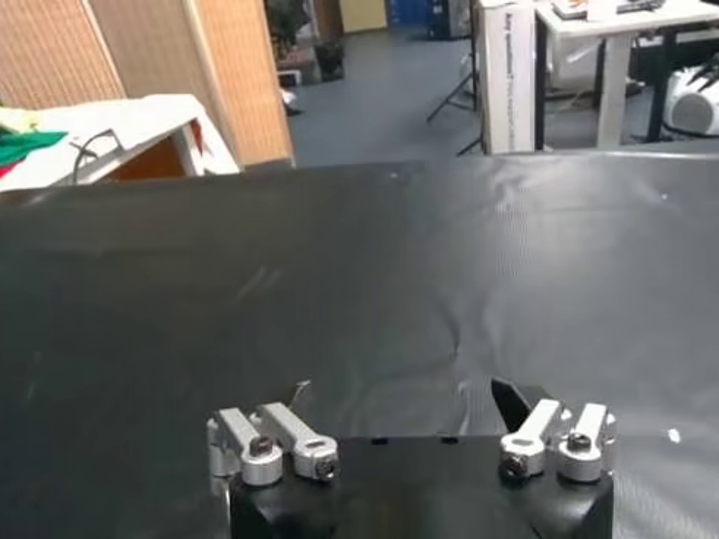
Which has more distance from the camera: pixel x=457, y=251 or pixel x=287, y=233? Pixel x=287, y=233
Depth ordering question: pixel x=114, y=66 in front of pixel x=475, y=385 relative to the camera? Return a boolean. False
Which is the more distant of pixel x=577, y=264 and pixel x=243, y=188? Pixel x=243, y=188
